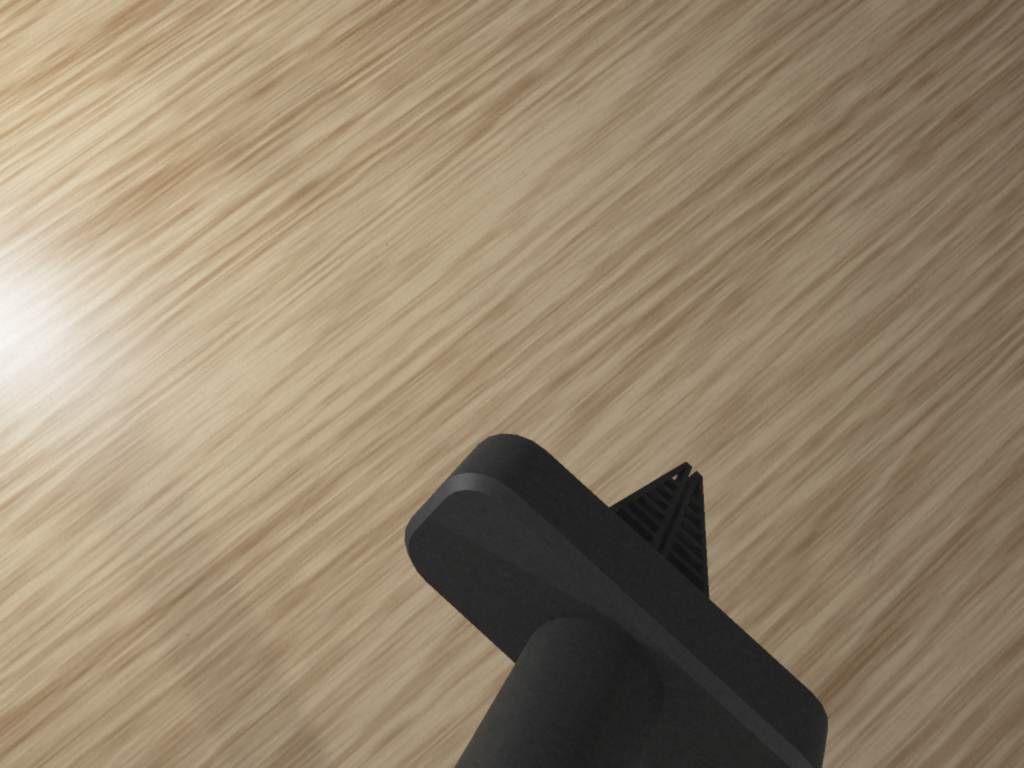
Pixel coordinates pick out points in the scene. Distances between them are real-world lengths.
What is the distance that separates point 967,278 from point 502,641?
43.9 cm

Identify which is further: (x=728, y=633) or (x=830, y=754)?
(x=830, y=754)

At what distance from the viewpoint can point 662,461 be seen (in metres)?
0.521

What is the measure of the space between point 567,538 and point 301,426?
1.069 feet

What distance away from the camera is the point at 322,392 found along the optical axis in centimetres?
53.3

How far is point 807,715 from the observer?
0.246 meters

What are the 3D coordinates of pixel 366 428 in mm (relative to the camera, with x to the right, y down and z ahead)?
(-90, 27, 527)

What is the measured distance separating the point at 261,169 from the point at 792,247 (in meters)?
0.355

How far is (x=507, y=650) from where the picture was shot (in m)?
0.262

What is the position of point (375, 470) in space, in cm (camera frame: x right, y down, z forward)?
(-8.3, 5.3, 52.1)

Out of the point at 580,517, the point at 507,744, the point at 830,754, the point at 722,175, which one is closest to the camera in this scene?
the point at 507,744

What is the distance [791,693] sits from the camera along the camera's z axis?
248mm

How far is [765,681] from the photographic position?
24.5 cm

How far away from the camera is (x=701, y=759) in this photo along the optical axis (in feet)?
0.811

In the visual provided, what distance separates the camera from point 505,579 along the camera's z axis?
0.248 meters

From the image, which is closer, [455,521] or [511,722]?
[511,722]

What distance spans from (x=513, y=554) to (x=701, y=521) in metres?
0.100

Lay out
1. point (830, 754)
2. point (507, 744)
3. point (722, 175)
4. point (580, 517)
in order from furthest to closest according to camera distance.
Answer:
point (722, 175) → point (830, 754) → point (580, 517) → point (507, 744)

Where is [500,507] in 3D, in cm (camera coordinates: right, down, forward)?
(-0.3, 3.4, 23.7)

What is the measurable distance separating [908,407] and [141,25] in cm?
57.6

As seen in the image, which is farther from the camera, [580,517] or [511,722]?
[580,517]

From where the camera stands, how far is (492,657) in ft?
1.620

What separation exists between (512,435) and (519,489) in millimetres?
24
